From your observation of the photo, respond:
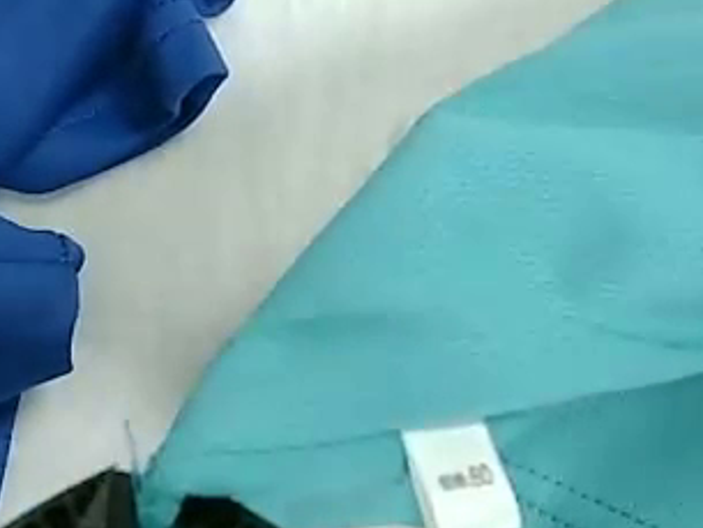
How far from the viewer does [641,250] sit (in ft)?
0.536

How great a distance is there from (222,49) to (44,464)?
9.9cm

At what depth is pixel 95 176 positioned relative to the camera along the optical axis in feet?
0.748

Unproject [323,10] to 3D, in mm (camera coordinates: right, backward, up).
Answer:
(-6, -233, 55)

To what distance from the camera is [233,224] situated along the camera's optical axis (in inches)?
8.81

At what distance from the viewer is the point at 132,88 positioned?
219mm

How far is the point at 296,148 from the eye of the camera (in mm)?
226

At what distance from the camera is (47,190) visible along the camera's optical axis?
224mm

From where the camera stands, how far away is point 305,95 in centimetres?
22.9

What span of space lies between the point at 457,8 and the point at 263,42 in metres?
0.041

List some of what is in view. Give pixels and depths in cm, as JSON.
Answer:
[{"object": "teal shirt", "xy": [618, 243], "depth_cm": 16.3}]

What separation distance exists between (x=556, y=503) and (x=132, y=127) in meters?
0.115

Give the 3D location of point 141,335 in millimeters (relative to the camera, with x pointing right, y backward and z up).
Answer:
(-45, -220, -15)

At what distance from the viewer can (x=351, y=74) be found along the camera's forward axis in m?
0.229
